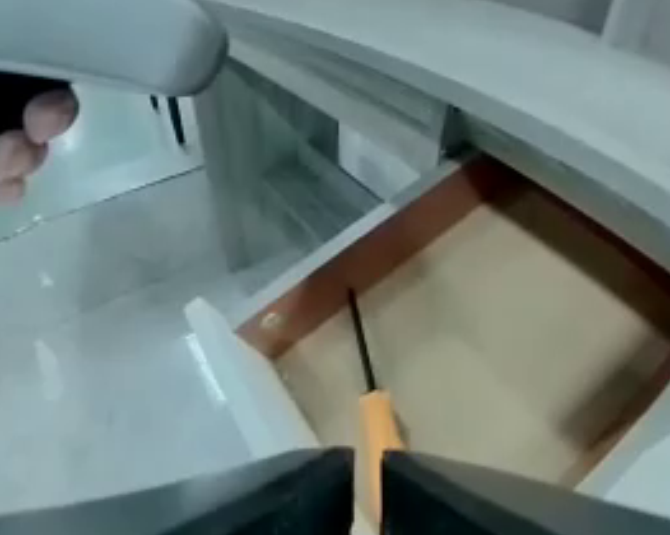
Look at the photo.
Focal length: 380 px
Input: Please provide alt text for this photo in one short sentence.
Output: A gripper holds an orange-handled screwdriver over an open drawer.
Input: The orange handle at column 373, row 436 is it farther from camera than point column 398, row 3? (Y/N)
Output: N
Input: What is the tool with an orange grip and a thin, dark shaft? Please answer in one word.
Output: Screwdriver
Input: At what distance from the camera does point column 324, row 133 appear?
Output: Roughly 36.2 inches
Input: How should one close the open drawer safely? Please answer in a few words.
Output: Push the front gently, keeping fingers clear.
